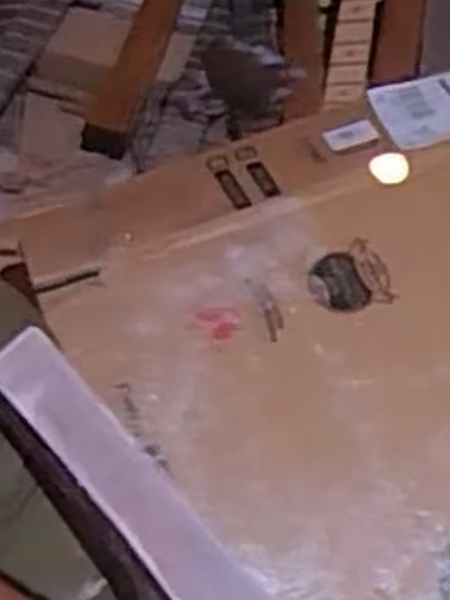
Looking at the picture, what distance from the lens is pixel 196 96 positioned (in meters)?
1.298

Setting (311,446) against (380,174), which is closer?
(311,446)

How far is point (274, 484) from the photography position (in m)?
0.745

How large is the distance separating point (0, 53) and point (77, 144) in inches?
6.09

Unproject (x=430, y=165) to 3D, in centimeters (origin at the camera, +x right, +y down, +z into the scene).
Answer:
(16.2, -10.7, 86.5)

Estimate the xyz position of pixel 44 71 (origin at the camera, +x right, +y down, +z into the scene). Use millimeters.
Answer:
(-231, -293, 1363)

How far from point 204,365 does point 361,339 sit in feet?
0.380

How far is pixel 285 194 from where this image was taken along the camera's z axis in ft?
2.810

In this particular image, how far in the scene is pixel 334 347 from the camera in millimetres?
787

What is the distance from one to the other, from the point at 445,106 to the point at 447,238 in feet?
0.443

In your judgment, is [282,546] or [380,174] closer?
[282,546]

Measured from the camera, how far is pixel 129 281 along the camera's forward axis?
0.820 m

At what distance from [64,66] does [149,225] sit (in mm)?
551

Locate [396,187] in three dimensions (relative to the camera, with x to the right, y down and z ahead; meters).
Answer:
(0.134, -0.089, 0.856)

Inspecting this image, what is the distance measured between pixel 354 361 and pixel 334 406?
1.49 inches

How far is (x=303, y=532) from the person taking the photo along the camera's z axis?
730mm

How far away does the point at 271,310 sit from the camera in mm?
801

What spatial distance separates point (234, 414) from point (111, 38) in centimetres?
76.8

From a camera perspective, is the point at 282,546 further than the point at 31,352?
Yes

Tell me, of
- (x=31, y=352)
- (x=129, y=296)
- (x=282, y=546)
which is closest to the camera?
(x=31, y=352)

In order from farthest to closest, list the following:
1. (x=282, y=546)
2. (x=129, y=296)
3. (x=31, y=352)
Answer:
(x=129, y=296), (x=282, y=546), (x=31, y=352)

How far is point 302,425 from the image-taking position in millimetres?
762

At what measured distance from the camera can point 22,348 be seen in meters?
0.513
